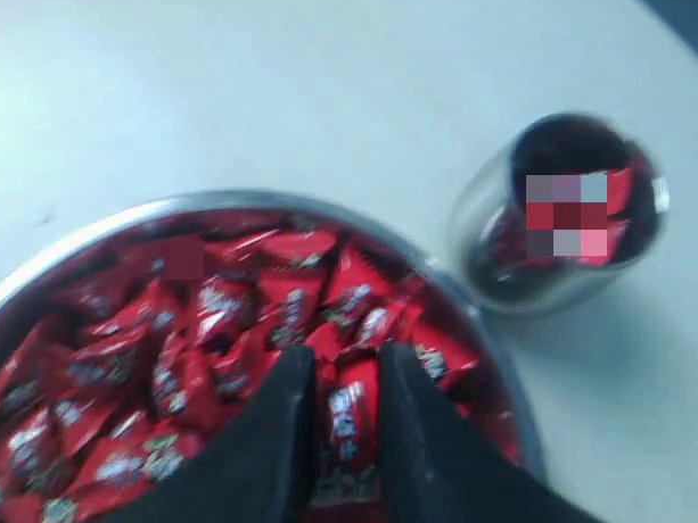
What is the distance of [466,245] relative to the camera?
24.8 cm

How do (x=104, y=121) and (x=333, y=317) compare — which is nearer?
(x=333, y=317)

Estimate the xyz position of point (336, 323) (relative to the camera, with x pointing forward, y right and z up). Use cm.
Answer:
(24.8, -0.6, -2.7)

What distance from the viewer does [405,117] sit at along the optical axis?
11.99 inches

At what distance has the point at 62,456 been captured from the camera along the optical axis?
211 mm

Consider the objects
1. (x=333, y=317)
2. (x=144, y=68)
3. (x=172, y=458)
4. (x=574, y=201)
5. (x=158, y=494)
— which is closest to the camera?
(x=158, y=494)

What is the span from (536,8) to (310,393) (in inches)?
12.93

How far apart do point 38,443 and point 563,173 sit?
236 millimetres

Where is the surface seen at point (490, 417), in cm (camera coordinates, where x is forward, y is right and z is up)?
(23.5, 5.8, -6.4)

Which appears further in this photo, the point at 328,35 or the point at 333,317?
the point at 328,35

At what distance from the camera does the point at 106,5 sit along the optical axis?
300 mm

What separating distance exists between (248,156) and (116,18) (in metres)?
0.108

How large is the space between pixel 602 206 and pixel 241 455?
195mm

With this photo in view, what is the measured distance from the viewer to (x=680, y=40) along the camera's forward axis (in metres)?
0.355

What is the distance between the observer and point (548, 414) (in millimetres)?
263

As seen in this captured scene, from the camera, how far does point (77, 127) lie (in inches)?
10.76

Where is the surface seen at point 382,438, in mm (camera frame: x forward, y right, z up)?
(108, 6, -33)

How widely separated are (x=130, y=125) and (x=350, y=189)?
0.114 metres

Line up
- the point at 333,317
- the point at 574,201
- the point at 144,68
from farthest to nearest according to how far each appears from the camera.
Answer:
the point at 144,68 → the point at 333,317 → the point at 574,201

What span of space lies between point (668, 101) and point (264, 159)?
0.805 feet

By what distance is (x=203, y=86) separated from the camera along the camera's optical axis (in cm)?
29.2

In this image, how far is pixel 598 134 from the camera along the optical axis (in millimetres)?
231

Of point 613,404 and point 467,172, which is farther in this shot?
point 467,172
